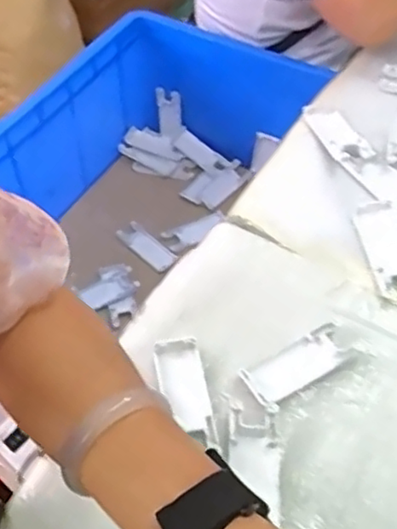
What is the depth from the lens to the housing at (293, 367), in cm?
54.7
